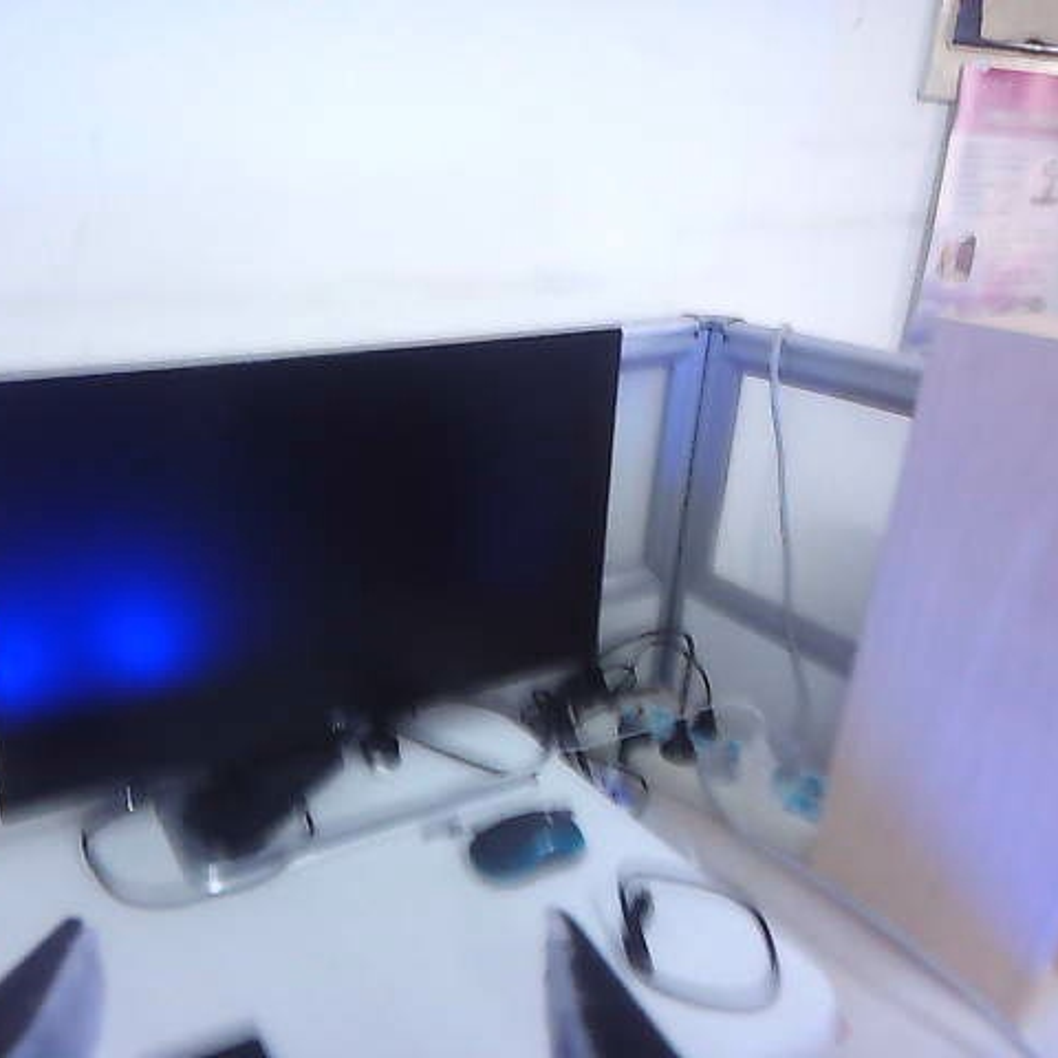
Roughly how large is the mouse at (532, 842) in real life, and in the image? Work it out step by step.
Actual span ≈ 9.7 cm
Endpoints: (472, 866), (578, 824)
Span in pixels = sqrt((578 - 472)^2 + (866 - 824)^2) = 114 px
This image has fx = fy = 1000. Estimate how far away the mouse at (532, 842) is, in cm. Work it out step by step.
Depth = focal length * actual span / span in pixels = 1000 * 9.7 / 114 = 85.1 cm
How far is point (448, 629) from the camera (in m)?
0.862
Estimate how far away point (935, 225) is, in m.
1.226
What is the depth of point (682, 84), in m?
0.959
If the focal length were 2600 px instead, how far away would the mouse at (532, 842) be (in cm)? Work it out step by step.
Depth = focal length * actual span / span in pixels = 2600 * 9.7 / 114 = 221.2 cm
